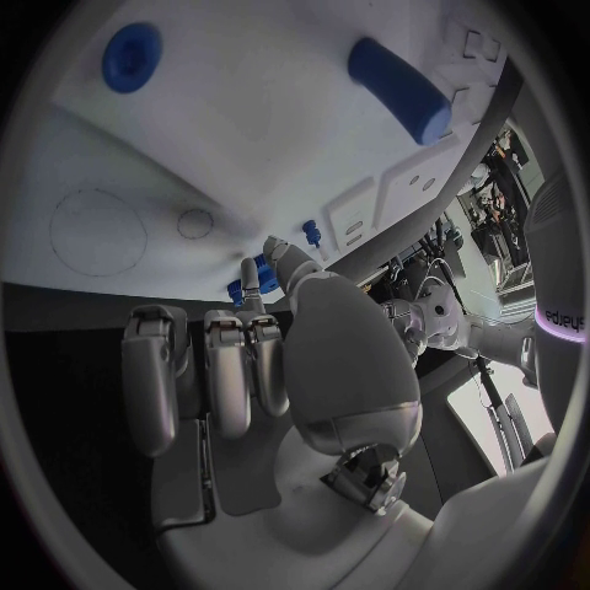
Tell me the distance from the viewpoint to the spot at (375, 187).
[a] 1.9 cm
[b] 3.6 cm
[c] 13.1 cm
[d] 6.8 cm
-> c
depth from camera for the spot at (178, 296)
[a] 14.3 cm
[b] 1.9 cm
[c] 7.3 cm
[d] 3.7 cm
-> a
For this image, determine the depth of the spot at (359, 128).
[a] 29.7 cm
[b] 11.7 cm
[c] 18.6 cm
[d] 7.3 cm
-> d
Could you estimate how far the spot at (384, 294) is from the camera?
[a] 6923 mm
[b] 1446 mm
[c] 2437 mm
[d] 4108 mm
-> c
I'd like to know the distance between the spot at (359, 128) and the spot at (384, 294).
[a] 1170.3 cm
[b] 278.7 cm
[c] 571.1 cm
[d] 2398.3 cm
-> b
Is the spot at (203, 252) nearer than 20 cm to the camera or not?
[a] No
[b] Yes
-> b
